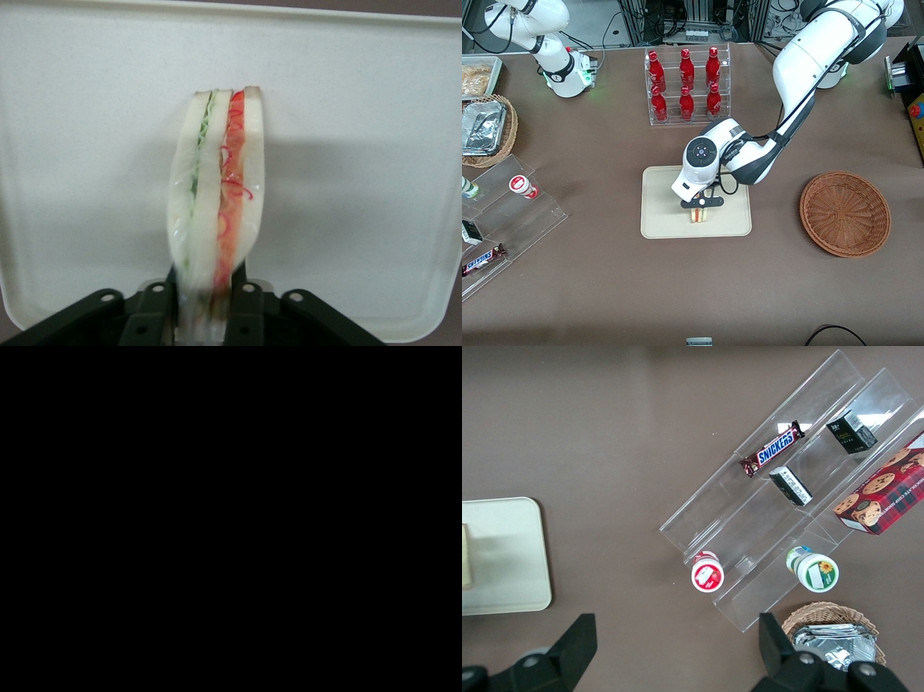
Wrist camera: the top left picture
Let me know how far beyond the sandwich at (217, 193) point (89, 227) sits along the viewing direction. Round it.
9 cm
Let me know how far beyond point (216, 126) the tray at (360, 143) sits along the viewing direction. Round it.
5 cm
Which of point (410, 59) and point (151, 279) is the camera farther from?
Point (151, 279)
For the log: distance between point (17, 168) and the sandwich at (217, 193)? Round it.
18 cm
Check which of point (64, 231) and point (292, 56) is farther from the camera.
Point (64, 231)
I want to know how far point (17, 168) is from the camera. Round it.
21 cm
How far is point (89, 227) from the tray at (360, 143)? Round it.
22 cm
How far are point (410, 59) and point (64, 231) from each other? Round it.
29 cm
